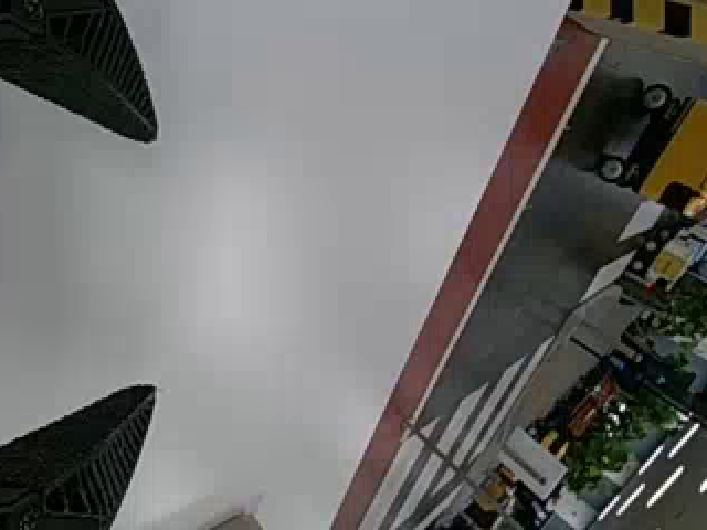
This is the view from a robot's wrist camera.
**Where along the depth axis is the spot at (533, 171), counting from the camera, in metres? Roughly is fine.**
Looks like 2.78 metres.

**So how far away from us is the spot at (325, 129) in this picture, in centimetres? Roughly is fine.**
Close to 29 centimetres.

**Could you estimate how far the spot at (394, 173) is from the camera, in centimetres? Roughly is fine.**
36 centimetres or so.

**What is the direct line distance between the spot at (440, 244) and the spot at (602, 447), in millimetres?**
It comes to 9497 millimetres.

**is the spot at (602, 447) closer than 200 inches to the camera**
No.

